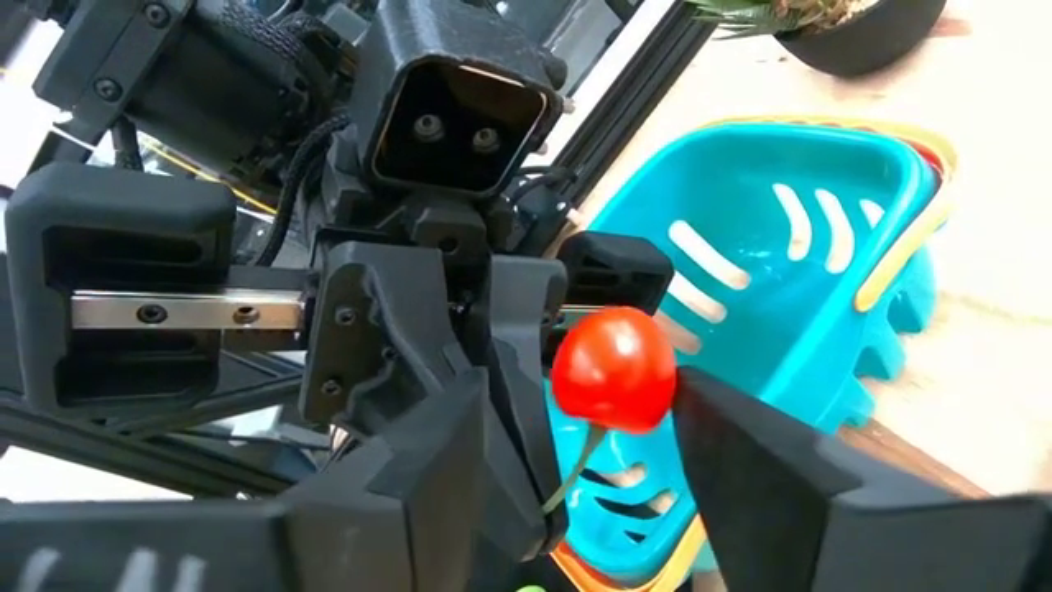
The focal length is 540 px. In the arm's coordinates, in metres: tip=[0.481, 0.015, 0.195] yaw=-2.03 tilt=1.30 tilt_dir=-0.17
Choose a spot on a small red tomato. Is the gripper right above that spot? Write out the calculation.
Small red tomato: at (615, 356)
Spot straight below the gripper: (588, 388)
Offset right in the picture ≈ 0.011 m
Offset up in the picture ≈ -0.002 m
Picture right, in the arm's axes = (cos(yaw), sin(yaw)) = (cos(-2.03), sin(-2.03)) = (-0.443, -0.896)
Picture up, in the arm's axes = (-sin(yaw), cos(yaw)) = (0.896, -0.443)
Move = offset right × picture right + offset up × picture up = 0.011 × (-0.443, -0.896) + (-0.002) × (0.896, -0.443) = (-0.007, -0.009) m
New position = tip + move = (0.481, 0.015) + (-0.007, -0.009) = (0.474, 0.006) m
Distance to move = √((-0.007)² + (-0.009)²) = 0.011 m
Lined up (within 0.02 m)? 0.011 < 0.02, so yes
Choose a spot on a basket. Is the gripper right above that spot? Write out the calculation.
Basket: at (791, 212)
Spot straight below the gripper: (588, 388)
Offset right in the picture ≈ 0.032 m
Offset up in the picture ≈ 0.195 m
Picture right, in the arm's axes = (cos(yaw), sin(yaw)) = (cos(-2.03), sin(-2.03)) = (-0.443, -0.896)
Picture up, in the arm's axes = (-sin(yaw), cos(yaw)) = (0.896, -0.443)
Move = offset right × picture right + offset up × picture up = 0.032 × (-0.443, -0.896) + 0.195 × (0.896, -0.443) = (0.161, -0.115) m
New position = tip + move = (0.481, 0.015) + (0.161, -0.115) = (0.642, -0.100) m
Distance to move = √(0.161² + (-0.115)²) = 0.198 m
Lined up (within 0.02 m)? 0.198 ≥ 0.02, so no
